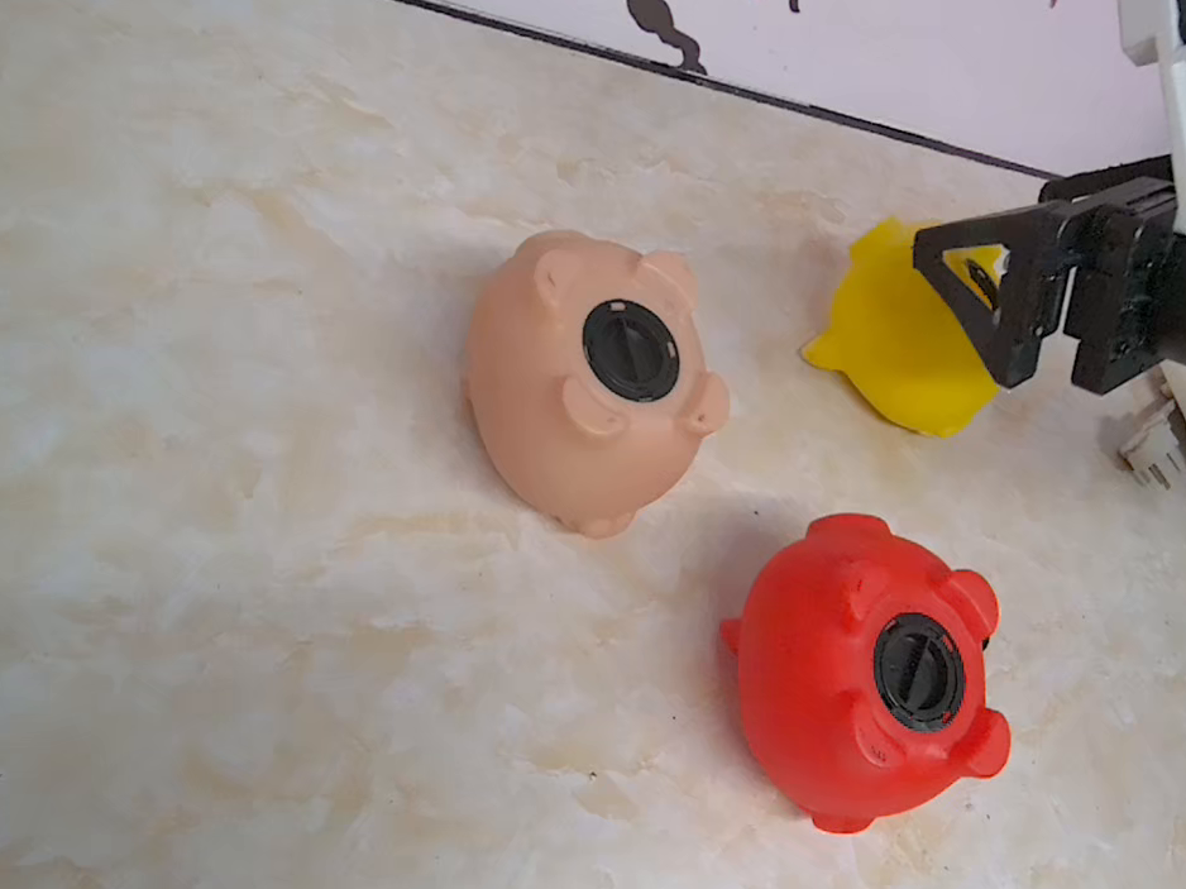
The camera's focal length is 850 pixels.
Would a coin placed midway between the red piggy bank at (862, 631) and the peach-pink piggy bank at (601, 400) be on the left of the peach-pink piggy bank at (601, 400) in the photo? No
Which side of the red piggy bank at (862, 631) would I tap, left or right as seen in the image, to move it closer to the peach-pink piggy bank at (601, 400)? Right
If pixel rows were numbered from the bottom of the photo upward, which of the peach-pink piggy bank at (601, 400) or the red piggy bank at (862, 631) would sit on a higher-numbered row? The peach-pink piggy bank
